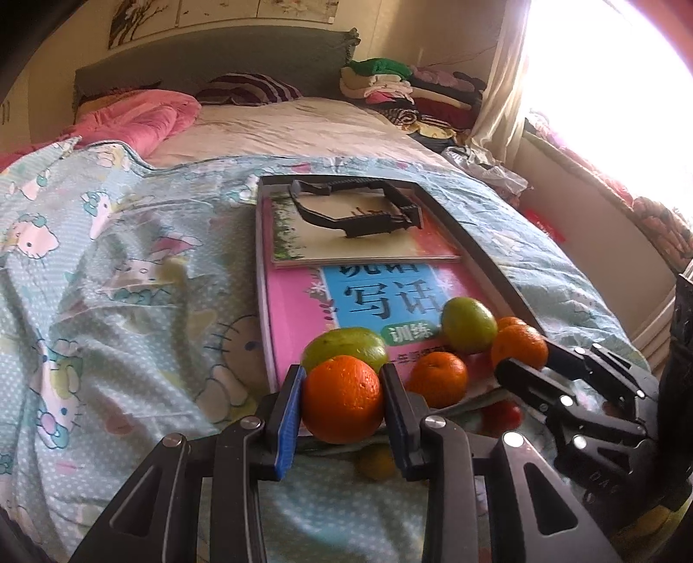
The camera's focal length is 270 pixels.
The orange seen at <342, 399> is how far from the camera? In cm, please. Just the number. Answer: 9.9
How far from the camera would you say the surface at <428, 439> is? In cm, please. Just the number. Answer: 7.3
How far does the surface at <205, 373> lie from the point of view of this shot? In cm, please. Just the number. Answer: 15.3
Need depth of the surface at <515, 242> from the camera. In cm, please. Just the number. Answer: 36.2
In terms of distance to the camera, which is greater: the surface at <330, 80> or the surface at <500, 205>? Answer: surface at <330, 80>
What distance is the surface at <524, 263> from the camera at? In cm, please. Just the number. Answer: 31.1
